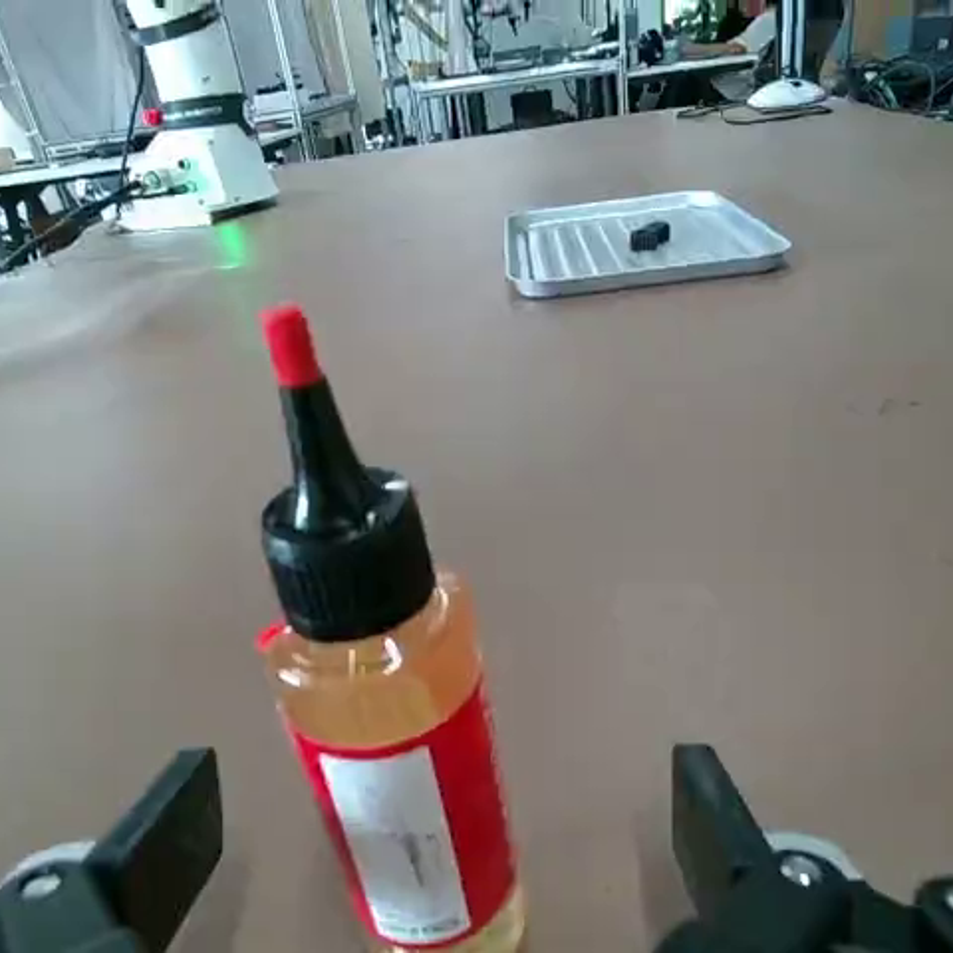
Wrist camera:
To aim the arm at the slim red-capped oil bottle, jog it 8mm left and 34mm up.
